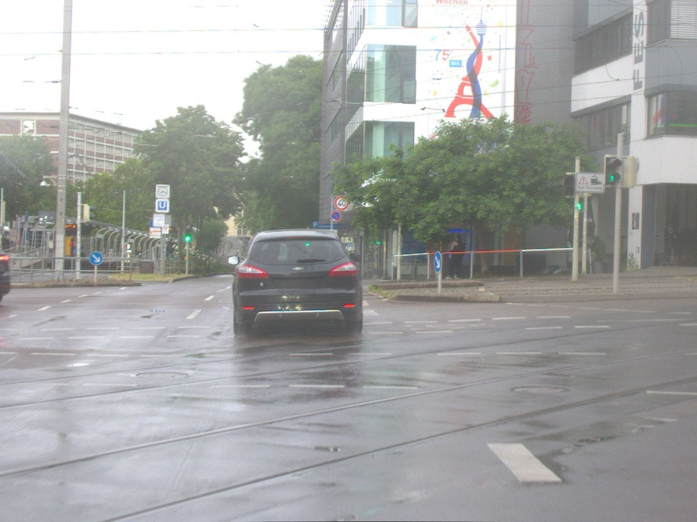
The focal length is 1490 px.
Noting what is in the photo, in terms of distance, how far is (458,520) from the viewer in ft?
26.4

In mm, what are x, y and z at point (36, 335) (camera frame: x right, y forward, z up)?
(-4351, 20874, -1039)

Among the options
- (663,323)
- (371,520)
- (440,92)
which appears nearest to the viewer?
(371,520)

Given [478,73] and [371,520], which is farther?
[478,73]

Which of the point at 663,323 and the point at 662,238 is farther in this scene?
the point at 662,238

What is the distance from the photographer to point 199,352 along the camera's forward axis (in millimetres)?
18118

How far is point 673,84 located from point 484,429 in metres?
39.1

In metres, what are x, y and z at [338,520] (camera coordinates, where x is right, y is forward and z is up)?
(-0.05, 7.94, -1.38)

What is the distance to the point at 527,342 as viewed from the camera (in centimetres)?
1916

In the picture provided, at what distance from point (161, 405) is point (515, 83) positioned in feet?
162

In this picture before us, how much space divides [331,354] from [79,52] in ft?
127

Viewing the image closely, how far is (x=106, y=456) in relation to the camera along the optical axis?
33.2 ft

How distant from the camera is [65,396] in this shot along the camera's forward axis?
1325 cm

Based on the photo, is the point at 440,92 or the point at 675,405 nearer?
the point at 675,405

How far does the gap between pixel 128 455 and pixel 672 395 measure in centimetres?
576

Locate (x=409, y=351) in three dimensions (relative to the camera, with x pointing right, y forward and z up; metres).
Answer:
(0.73, 17.91, -1.08)

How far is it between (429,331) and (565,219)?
3232 cm

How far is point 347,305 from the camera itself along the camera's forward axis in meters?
19.7

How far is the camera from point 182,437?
35.6ft

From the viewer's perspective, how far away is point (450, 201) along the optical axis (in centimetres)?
5266

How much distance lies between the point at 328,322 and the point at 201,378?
5.64 meters

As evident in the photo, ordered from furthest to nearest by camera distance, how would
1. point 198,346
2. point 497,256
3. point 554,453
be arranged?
point 497,256 > point 198,346 > point 554,453

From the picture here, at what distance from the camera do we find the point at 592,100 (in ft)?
194
